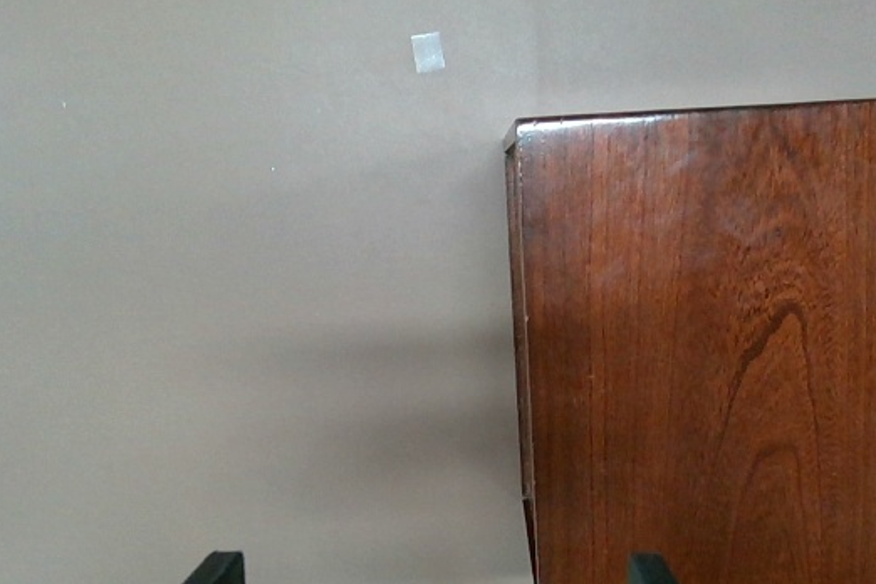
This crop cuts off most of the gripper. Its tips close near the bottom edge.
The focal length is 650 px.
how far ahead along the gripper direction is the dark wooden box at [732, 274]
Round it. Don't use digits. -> Nine inches
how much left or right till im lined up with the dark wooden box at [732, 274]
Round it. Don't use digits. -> Right by six inches
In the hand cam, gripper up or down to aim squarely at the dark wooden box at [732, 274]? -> Up
